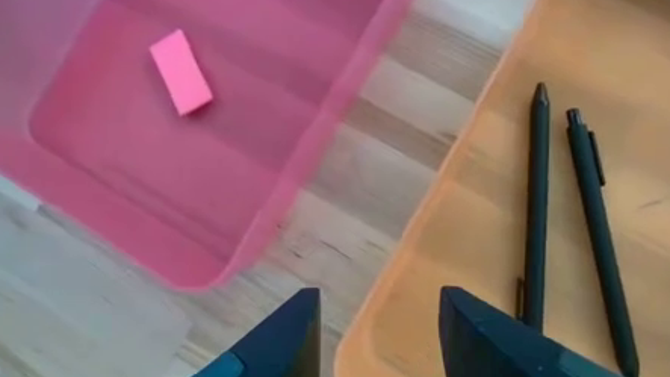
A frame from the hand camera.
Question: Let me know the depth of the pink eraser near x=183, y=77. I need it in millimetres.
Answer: about 283 mm

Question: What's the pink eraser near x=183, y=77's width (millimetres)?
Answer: about 22 mm

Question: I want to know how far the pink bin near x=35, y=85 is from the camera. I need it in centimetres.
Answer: about 29.9 cm

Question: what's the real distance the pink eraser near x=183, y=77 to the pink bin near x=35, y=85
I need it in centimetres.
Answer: about 9.7 cm

